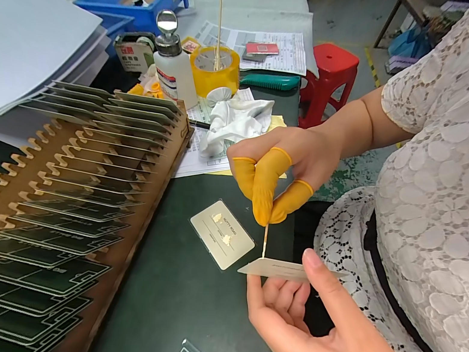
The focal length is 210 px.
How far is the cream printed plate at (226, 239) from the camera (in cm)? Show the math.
Edge pixels: (206, 208), (239, 258)
True size ≈ 8.4 cm
Size in pixels = √((239 − 206)² + (258 − 208)²) = 60 px
Depth = focal length × true size / size in pixels = 210 × 8.4 / 60 = 29.4 cm
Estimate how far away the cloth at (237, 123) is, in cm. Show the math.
Edge pixels: (201, 156), (273, 101)
True size ≈ 16.7 cm
Size in pixels = √((273 − 201)² + (156 − 101)²) = 91 px
Depth = focal length × true size / size in pixels = 210 × 16.7 / 91 = 38.5 cm
